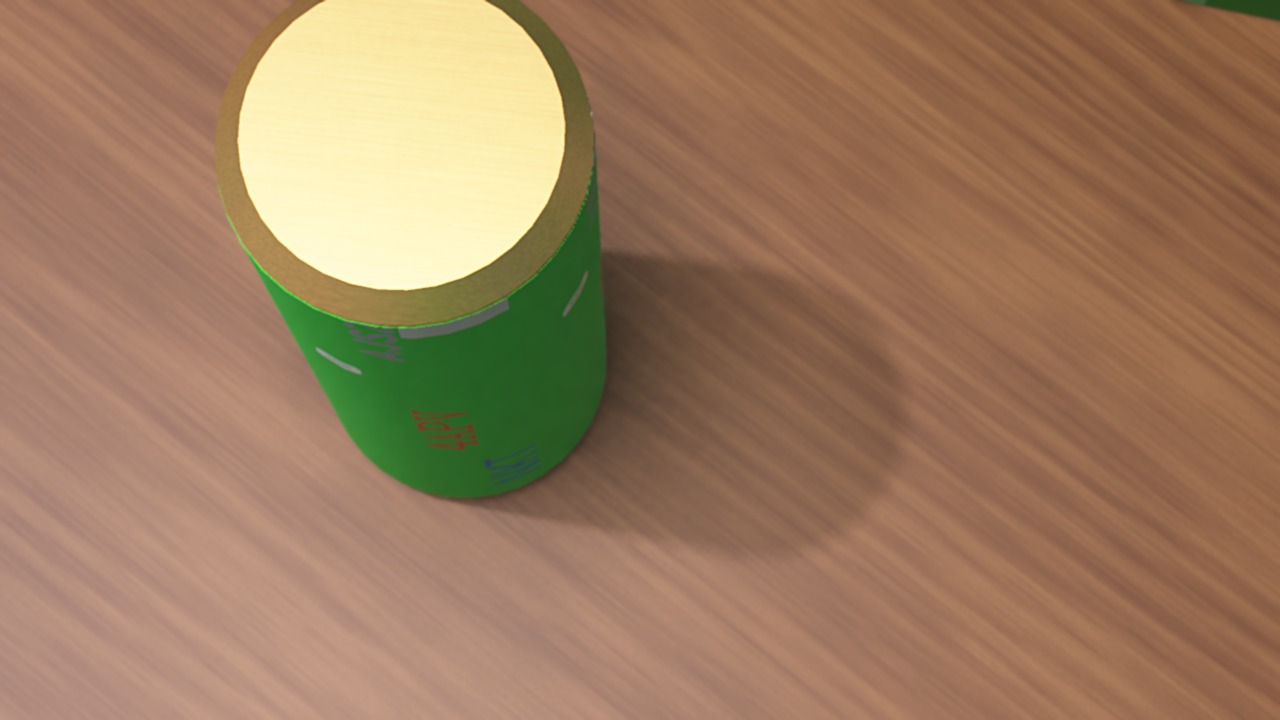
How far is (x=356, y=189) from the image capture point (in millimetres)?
323

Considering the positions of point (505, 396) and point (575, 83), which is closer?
point (575, 83)

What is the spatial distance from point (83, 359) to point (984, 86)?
185 millimetres

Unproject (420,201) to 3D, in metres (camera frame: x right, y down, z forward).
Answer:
(-0.030, -0.022, 0.322)

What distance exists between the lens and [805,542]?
17.57 inches

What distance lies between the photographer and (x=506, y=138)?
0.32m

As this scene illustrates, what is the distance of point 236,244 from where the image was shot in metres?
0.46

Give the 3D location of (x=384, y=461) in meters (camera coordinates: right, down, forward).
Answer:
(-0.047, 0.019, 0.430)

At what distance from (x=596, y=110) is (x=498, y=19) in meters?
0.14

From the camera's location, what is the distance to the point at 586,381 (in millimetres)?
413

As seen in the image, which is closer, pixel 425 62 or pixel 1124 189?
pixel 425 62

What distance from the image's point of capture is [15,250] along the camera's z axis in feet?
1.51

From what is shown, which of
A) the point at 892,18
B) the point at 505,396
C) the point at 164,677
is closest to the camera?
the point at 505,396

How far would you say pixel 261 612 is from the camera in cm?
44.3

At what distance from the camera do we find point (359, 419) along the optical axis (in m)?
0.40

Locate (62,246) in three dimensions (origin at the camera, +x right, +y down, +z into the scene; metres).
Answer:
(-0.113, -0.022, 0.460)

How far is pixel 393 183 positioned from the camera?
32.3cm

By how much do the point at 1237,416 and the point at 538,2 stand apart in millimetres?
160

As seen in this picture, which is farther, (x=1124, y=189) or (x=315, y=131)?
(x=1124, y=189)

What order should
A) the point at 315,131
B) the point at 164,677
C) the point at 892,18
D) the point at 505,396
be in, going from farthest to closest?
1. the point at 892,18
2. the point at 164,677
3. the point at 505,396
4. the point at 315,131

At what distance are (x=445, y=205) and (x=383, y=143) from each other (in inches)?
0.49

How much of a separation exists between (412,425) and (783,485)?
9.2 cm
